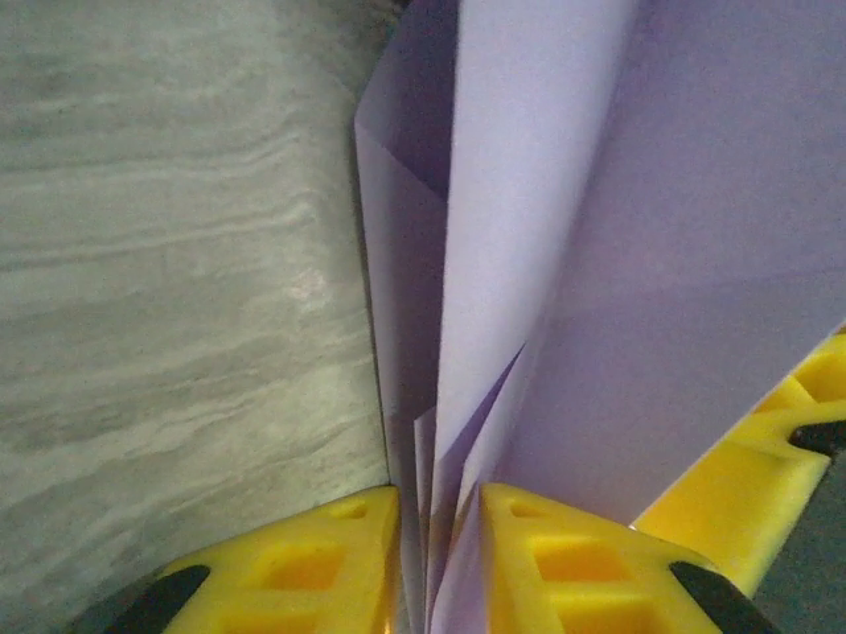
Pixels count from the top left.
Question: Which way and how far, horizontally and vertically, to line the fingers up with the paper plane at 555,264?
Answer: right 17mm, then up 46mm

